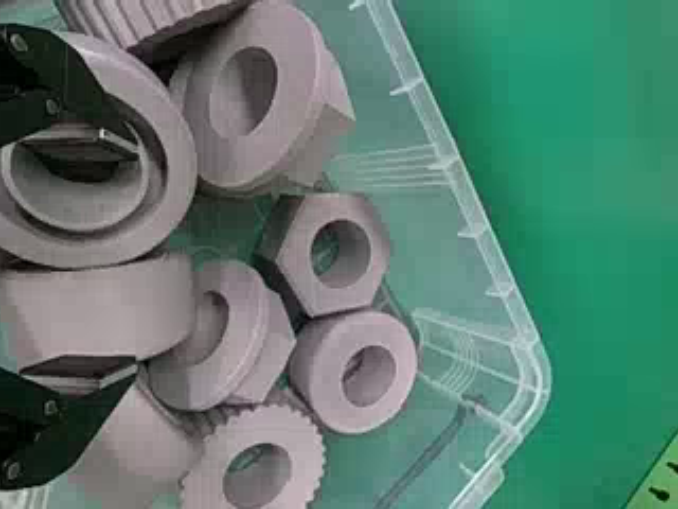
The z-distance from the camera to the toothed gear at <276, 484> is 33.8 cm.
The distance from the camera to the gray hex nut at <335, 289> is 33.3 cm.
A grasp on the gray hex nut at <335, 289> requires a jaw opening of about 9.7 cm.
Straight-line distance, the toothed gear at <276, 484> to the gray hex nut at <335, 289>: 15.2 cm.
